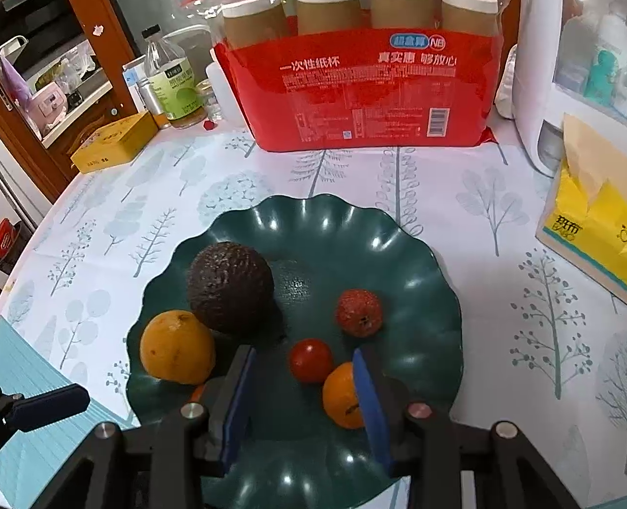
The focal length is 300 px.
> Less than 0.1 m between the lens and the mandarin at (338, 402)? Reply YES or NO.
NO
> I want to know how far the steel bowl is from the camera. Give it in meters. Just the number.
Not in the image
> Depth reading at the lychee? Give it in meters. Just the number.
0.181
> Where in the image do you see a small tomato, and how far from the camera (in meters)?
(311, 360), 0.168 m
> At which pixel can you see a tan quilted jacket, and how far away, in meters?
Not in this picture
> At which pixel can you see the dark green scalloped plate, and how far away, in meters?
(407, 252), 0.212 m
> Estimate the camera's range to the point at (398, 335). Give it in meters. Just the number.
0.189
